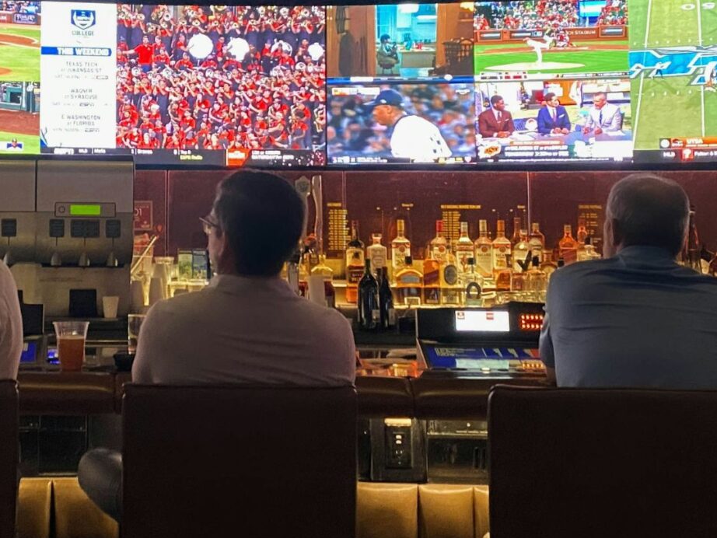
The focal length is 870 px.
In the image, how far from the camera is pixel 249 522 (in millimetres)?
1365

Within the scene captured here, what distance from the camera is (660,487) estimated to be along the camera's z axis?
52.0 inches

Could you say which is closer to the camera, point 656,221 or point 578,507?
point 578,507

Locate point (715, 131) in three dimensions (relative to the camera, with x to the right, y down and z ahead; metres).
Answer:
(1.65, -0.64, 3.99)

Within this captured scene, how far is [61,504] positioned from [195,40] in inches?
99.3

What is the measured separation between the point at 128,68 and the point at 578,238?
2318 mm

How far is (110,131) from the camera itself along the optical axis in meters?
4.14

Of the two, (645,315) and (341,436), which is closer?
(341,436)

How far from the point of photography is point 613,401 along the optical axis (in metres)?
1.32

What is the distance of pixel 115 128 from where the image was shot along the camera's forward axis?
414 centimetres

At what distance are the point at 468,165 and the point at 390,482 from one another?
83.8 inches

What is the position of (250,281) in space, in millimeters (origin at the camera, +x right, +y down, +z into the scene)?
(-196, 22, 1578)

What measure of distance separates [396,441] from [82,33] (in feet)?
9.27

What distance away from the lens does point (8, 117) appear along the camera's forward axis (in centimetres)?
411

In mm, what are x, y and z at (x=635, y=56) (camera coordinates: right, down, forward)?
(1297, -995, 4038)

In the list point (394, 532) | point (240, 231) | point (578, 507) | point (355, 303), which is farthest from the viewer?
point (355, 303)

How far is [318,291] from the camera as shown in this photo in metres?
3.09

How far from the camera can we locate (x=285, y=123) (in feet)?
13.6

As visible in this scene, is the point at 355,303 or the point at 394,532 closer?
the point at 394,532

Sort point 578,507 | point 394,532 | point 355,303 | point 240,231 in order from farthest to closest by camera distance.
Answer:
point 355,303
point 394,532
point 240,231
point 578,507

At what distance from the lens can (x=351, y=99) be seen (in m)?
4.13

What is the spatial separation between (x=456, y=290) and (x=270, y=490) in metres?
2.71

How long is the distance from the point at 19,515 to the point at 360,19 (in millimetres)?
2775
